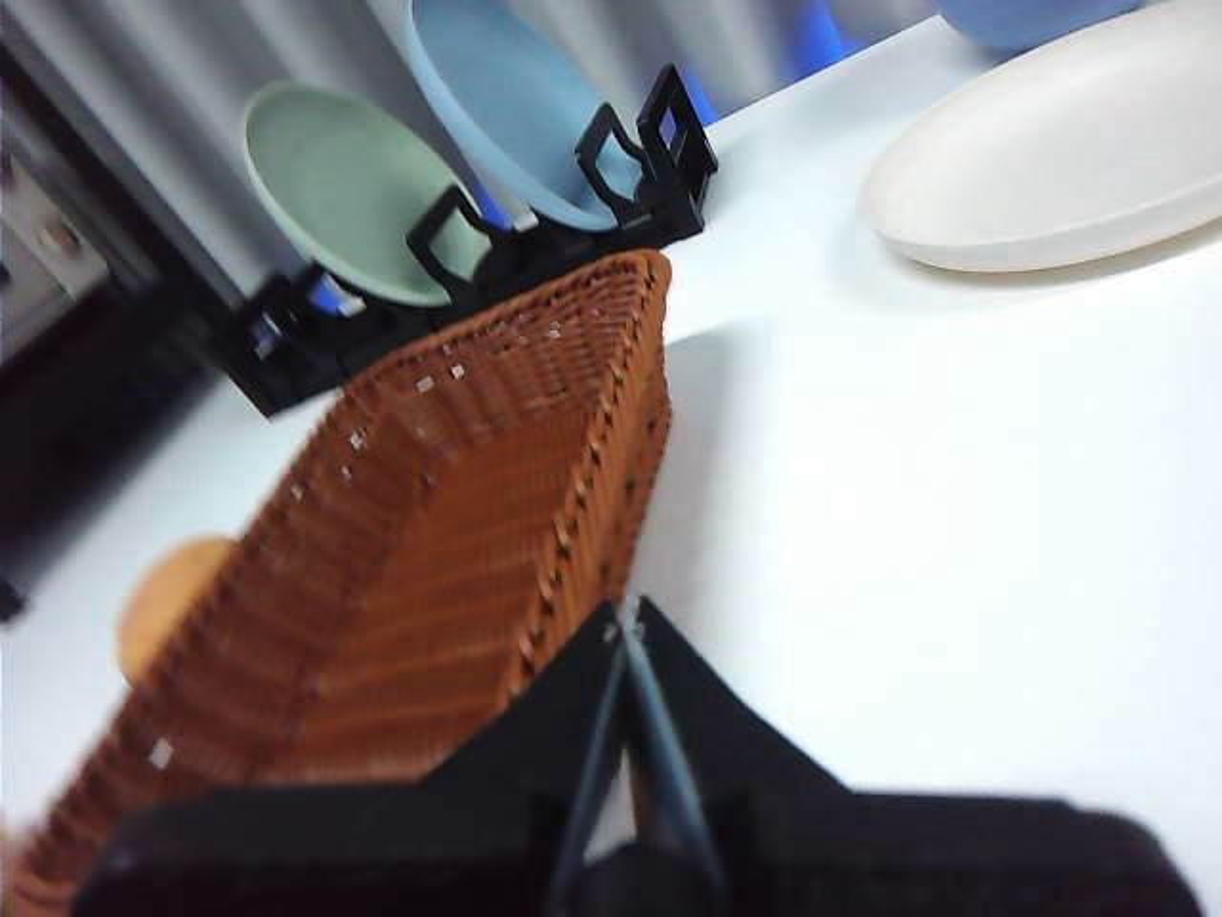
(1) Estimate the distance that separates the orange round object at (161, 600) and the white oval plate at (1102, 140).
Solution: 46.8 centimeters.
